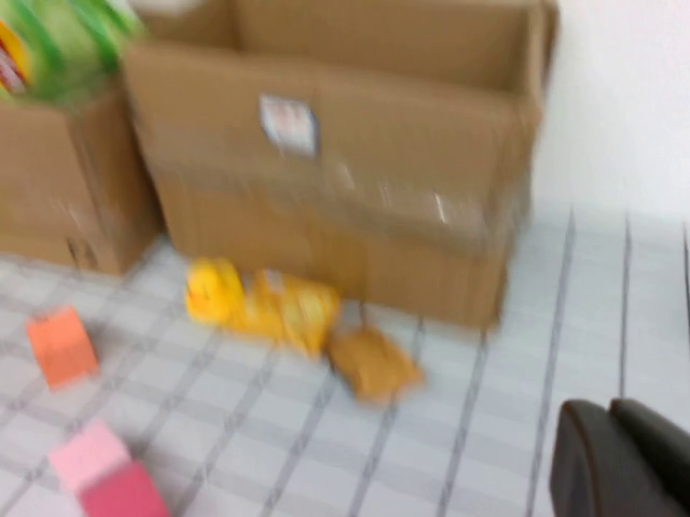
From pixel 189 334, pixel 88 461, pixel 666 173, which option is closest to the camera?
pixel 88 461

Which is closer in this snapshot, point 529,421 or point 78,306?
point 529,421

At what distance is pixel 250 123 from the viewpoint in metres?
0.421

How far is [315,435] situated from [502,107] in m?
0.230

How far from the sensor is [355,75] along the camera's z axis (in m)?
0.565

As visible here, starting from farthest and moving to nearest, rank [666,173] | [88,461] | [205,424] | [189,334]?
[666,173] > [189,334] > [205,424] > [88,461]

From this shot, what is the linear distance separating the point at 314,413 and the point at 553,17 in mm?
333

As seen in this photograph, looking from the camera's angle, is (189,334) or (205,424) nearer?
(205,424)

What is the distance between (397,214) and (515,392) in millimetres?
148

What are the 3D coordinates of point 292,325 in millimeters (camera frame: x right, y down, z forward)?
(-35, 38, 463)

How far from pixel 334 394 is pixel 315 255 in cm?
10.5

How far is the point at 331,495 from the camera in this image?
1.277 feet

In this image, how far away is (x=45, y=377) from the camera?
1.457 ft

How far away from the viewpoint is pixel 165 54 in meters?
0.418

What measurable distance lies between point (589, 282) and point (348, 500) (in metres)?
0.275

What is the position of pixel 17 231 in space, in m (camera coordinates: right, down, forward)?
(-0.262, -0.034, 0.532)

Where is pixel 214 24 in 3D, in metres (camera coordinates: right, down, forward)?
(-0.102, -0.197, 0.522)

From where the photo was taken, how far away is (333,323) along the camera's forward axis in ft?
1.580

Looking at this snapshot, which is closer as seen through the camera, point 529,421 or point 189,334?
point 529,421

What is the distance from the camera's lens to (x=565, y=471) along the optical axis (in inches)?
4.38

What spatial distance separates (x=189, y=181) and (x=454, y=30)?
9.45 inches

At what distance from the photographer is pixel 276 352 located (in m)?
0.474

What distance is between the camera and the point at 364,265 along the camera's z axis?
47.3cm
